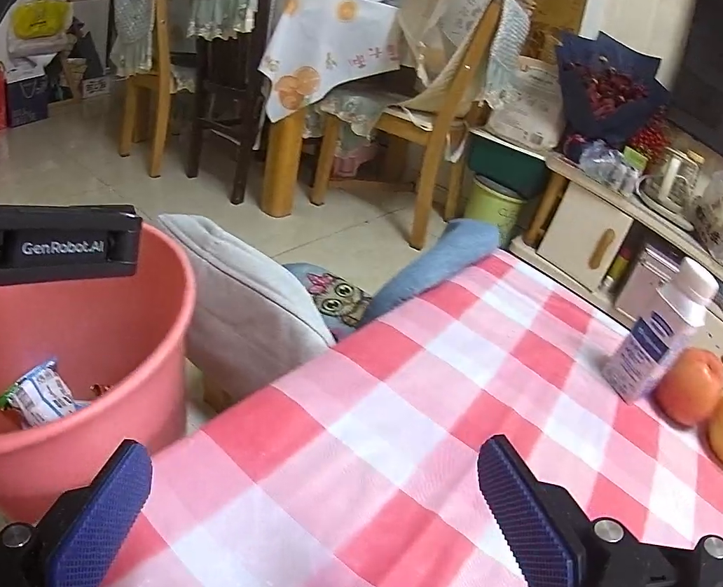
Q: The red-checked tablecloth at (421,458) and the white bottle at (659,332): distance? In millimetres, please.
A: Around 237 millimetres
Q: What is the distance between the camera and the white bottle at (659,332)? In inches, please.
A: Around 11.9 inches
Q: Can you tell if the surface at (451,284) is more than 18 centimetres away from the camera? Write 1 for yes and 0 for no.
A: 1
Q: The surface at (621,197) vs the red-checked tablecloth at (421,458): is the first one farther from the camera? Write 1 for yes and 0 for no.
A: 1
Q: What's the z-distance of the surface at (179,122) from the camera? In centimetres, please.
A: Around 176.8 centimetres
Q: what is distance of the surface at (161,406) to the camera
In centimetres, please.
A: Around 20.8 centimetres
